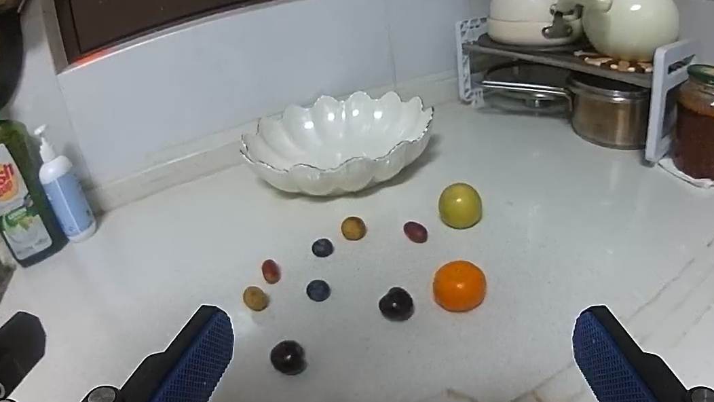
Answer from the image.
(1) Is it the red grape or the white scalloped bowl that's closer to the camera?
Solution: The red grape.
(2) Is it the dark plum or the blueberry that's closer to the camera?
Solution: The dark plum.
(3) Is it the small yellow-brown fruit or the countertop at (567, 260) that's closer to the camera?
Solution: The countertop.
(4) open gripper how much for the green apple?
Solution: 1.9 inches.
